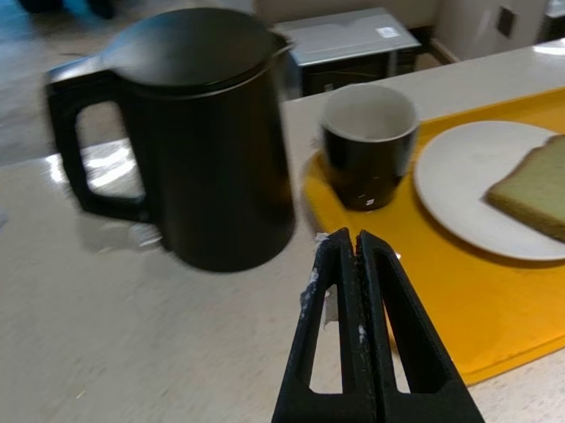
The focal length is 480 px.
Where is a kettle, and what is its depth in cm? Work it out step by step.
Pixel: (206, 137)
Edges: (54, 144), (284, 138)
Apparent size = sqrt((284 - 54)**2 + (144 - 138)**2) = 230 px
True size ~ 17.0 cm
Distance = focal length * true size / apparent size = 480 * 17.0 / 230 = 35.5 cm
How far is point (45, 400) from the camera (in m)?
0.361
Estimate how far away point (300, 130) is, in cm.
58.0
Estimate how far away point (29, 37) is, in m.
2.351
